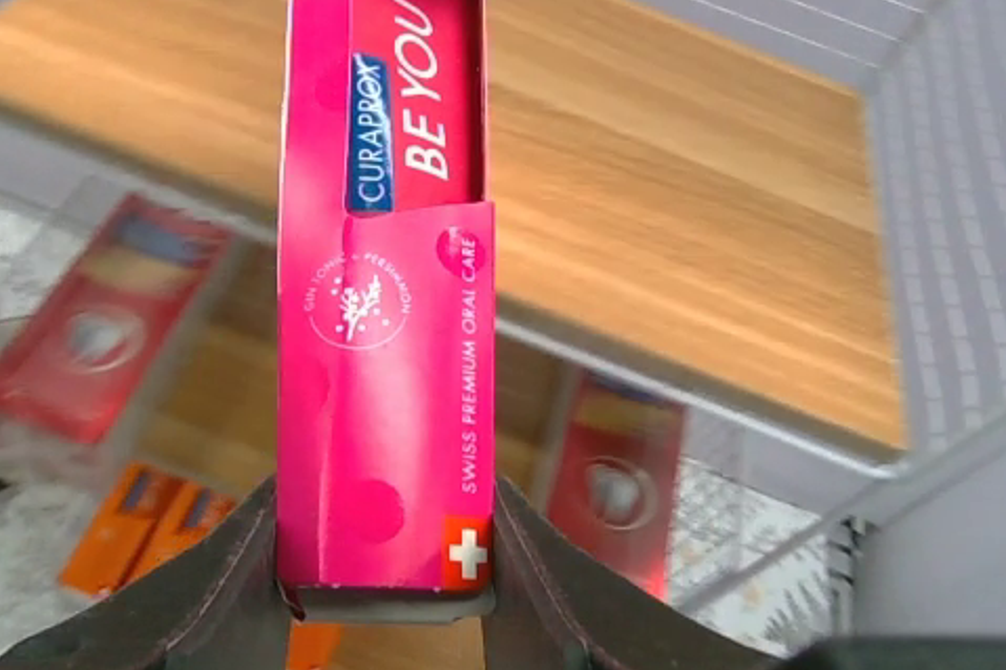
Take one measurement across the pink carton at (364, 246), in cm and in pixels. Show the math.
Physical size: about 3.4 cm
Opposite edges: (280, 246), (492, 246)
Size in pixels = 492 - 280 = 212 px
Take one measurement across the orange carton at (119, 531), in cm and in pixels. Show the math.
Physical size: about 3.6 cm
Opposite edges: (97, 517), (143, 546)
Size in pixels = sqrt((143 - 97)^2 + (546 - 517)^2) = 54 px
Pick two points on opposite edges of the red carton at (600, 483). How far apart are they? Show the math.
Physical size: about 5.8 cm
Opposite edges: (546, 477), (675, 492)
Size in pixels = sqrt((675 - 546)^2 + (492 - 477)^2) = 130 px
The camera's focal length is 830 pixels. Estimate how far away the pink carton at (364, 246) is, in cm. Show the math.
Depth = focal length * physical size / size in pixels = 830 * 3.4 / 212 = 13.3 cm
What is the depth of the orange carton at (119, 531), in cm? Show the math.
Depth = focal length * physical size / size in pixels = 830 * 3.6 / 54 = 55.3 cm
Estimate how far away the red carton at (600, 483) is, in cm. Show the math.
Depth = focal length * physical size / size in pixels = 830 * 5.8 / 130 = 37.0 cm
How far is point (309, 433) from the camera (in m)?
0.123
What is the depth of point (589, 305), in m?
0.231
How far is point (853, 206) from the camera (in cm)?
29.1
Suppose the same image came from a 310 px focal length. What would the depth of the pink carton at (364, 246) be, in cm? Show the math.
Depth = focal length * physical size / size in pixels = 310 * 3.4 / 212 = 5.0 cm
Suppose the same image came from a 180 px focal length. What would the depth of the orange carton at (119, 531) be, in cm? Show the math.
Depth = focal length * physical size / size in pixels = 180 * 3.6 / 54 = 12.0 cm
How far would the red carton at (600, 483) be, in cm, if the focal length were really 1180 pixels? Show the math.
Depth = focal length * physical size / size in pixels = 1180 * 5.8 / 130 = 52.6 cm
